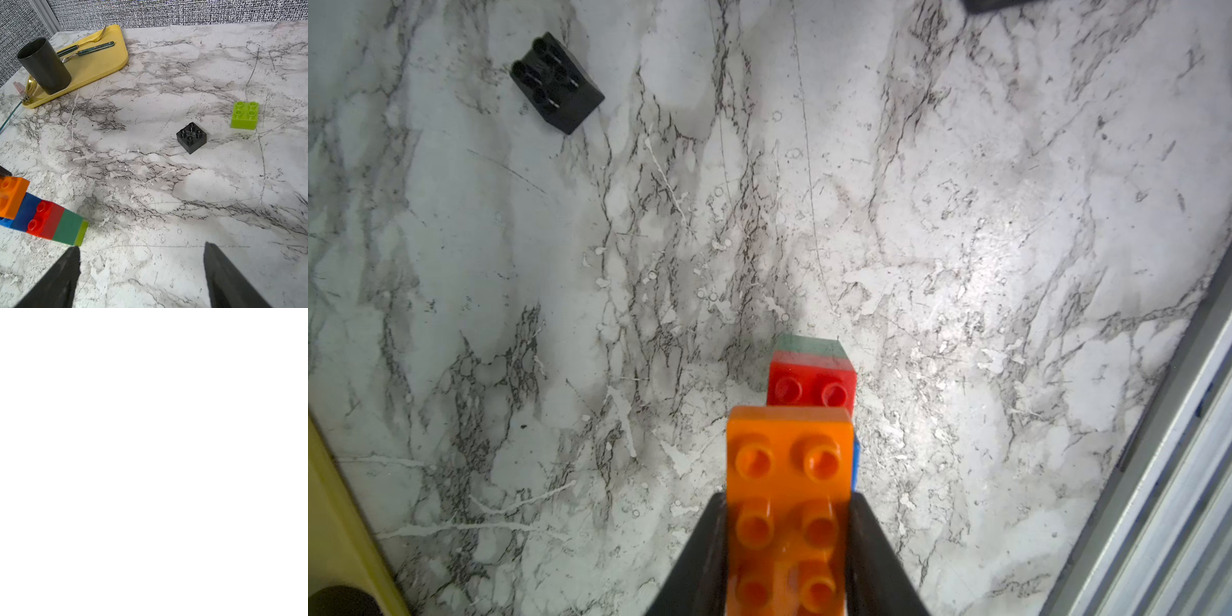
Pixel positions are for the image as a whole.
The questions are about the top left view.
Between the red block at (45, 219) and the loose lime brick at (244, 115), the distance is 0.279m.
Measured across, the loose black lego brick at (191, 138) comes to 0.036m.
Given the spoon at (4, 125) and the red block at (45, 219), the farther one from the lens is the spoon.
